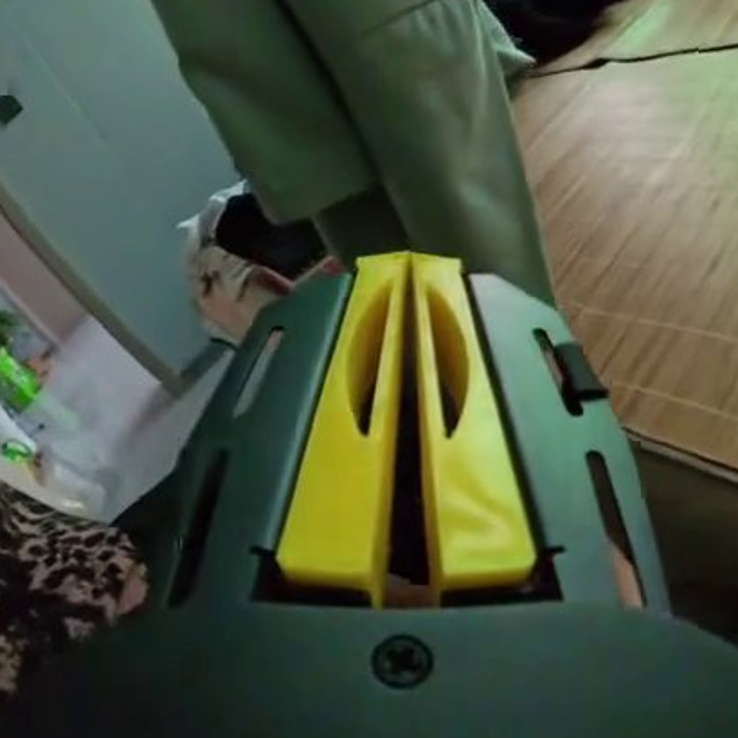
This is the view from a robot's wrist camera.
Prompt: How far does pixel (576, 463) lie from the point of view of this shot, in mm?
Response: 72mm.

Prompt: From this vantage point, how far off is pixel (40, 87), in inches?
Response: 60.3in.

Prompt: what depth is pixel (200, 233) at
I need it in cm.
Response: 124.0cm.

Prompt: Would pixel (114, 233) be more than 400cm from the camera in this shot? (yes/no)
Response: No.

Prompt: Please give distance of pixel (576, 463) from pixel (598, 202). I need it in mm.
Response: 540mm.

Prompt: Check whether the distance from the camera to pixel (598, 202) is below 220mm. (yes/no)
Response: No.

